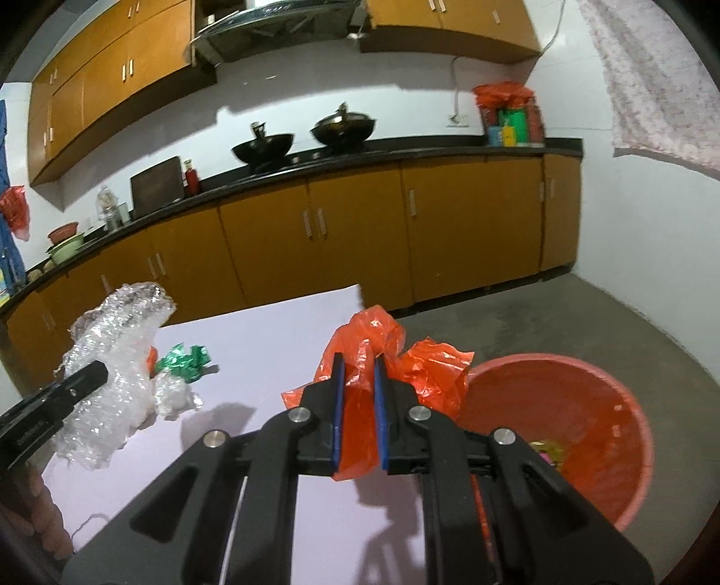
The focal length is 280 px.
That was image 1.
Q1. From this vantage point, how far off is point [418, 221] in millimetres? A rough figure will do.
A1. ~1134 millimetres

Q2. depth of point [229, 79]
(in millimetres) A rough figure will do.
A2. ~1142 millimetres

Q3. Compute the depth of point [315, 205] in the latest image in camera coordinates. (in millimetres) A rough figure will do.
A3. ~1047 millimetres

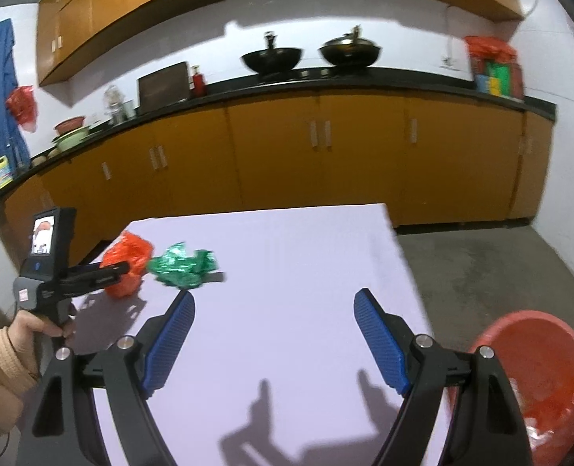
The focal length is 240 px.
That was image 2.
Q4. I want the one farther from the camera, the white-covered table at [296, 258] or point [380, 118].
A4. point [380, 118]

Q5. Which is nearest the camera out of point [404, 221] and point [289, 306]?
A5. point [289, 306]

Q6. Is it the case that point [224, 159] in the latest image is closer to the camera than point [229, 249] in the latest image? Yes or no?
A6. no

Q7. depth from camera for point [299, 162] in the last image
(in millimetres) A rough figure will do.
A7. ~1010 millimetres

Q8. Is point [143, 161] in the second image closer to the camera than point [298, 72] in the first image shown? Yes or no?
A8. yes

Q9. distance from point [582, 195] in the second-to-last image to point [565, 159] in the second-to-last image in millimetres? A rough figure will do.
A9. ~268 millimetres

